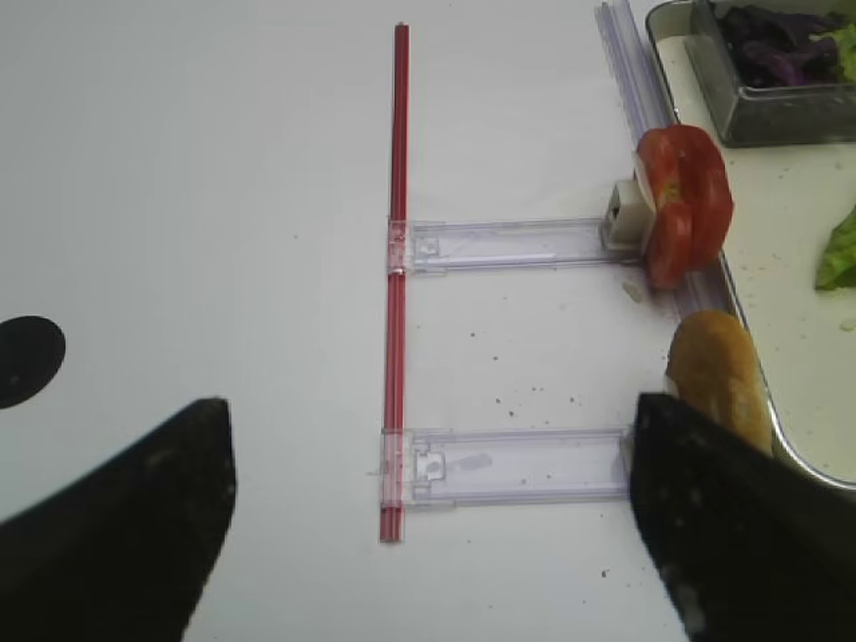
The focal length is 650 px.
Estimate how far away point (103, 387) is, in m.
0.369
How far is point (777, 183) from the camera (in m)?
0.419
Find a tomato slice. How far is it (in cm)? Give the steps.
Location: (670, 246)
Edge pixels: (668, 203), (668, 288)
Apparent size = 288 - 203 = 85 px
Real size: about 4.5 cm
Distance from the camera = focal length * real size / apparent size = 650 * 4.5 / 85 = 34.4 cm
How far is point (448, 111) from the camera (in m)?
0.476
